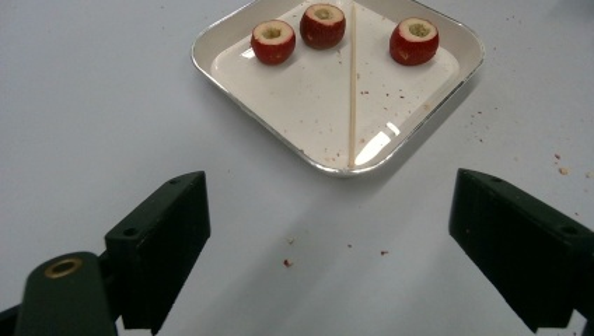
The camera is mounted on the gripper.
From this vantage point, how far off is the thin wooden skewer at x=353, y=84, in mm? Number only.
199
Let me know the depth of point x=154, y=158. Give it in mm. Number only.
177
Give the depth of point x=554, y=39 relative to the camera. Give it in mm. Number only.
223
